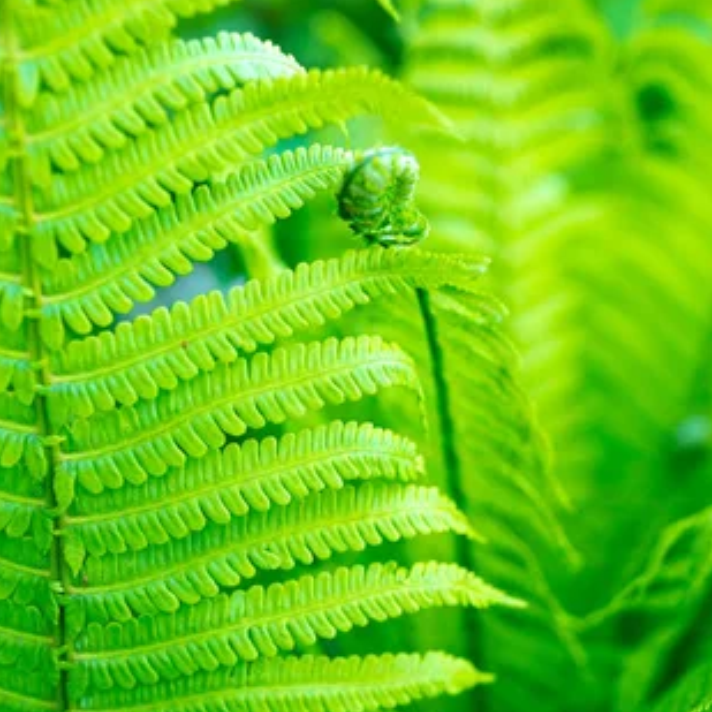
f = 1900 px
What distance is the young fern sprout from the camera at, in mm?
Roughly 514 millimetres.

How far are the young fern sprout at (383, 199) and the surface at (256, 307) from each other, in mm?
Roughly 48 millimetres.

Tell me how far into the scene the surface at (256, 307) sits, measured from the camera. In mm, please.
Roughly 529 millimetres.

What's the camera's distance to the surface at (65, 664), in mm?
Roughly 541 millimetres.

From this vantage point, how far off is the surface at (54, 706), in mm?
Roughly 548 millimetres.

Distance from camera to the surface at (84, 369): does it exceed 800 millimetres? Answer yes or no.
No.

